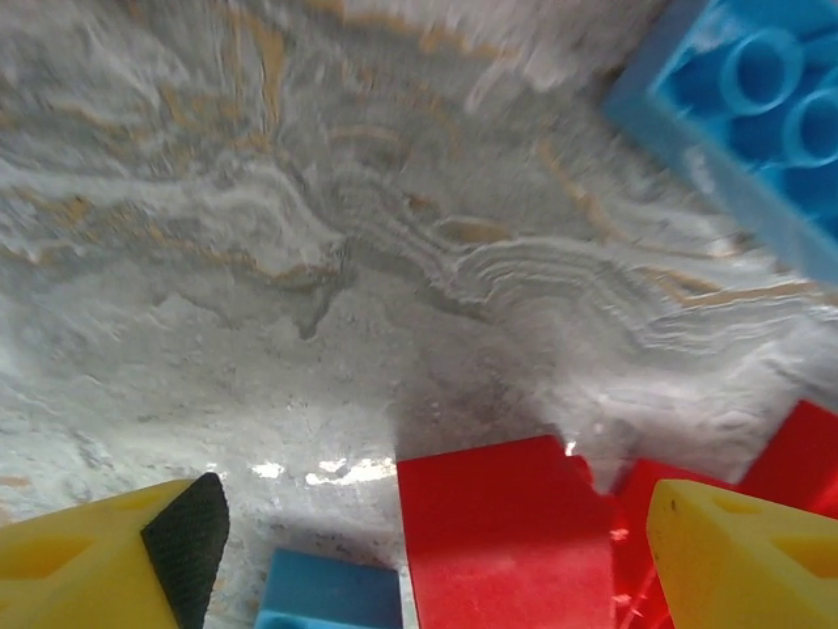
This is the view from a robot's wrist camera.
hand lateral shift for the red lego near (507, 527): Right by 0.5 inches
